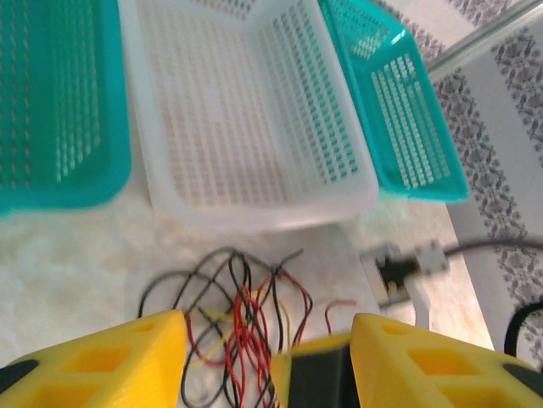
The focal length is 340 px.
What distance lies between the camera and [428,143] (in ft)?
1.915

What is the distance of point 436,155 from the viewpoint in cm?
57.5

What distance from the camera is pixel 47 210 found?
0.180 metres

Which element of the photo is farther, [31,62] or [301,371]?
[31,62]

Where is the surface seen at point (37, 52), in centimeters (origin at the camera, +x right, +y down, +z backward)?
(-20.5, -13.9, -29.7)

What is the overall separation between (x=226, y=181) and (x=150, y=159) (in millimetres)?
157

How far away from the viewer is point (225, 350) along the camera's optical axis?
1.048 ft

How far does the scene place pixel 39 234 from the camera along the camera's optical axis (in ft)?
0.854

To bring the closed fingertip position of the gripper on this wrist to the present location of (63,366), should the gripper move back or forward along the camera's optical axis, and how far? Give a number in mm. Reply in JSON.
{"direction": "back", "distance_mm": 31}

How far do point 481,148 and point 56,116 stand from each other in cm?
80.5

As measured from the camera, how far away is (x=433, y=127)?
581mm

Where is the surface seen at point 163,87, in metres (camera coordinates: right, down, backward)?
(-0.113, -0.131, -0.365)

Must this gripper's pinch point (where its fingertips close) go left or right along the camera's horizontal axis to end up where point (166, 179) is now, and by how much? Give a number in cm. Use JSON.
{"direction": "left", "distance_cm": 6.8}

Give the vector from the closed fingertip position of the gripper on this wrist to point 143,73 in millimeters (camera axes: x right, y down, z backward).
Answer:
(-89, -131, -147)

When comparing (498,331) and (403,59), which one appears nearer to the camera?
(403,59)

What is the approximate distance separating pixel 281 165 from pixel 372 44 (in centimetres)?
36.6

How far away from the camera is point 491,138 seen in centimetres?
72.2

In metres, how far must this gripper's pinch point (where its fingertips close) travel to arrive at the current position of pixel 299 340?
0.306

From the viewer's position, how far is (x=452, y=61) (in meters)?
0.766

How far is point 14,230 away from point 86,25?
16.4 cm

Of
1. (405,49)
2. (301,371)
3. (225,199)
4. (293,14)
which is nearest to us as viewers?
(301,371)

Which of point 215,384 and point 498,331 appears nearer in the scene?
point 215,384

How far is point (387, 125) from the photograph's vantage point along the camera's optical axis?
2.090 ft

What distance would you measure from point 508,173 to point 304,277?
1.861 ft

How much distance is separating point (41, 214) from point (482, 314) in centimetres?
83.6

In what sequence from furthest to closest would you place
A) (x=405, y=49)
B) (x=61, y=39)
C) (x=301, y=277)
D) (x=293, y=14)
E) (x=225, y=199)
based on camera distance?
(x=405, y=49) → (x=293, y=14) → (x=301, y=277) → (x=225, y=199) → (x=61, y=39)

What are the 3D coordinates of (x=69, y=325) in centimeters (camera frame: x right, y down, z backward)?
(-15.0, 9.1, -25.4)
